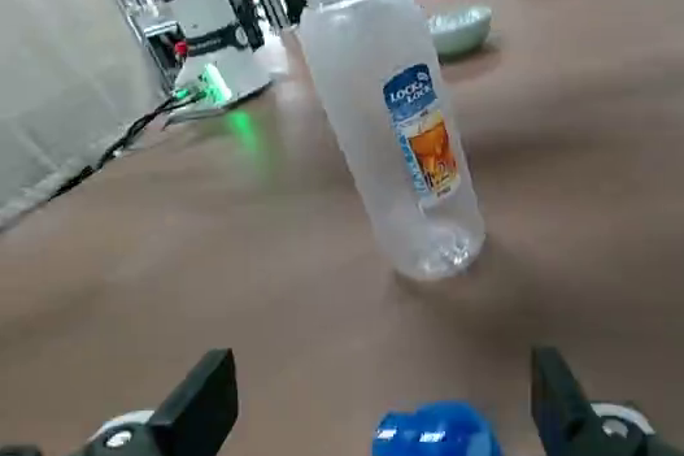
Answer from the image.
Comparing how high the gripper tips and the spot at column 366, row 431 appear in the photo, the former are higher.
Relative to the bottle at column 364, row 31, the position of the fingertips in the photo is lower.
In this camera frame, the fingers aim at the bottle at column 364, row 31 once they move up.
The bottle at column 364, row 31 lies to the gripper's left.
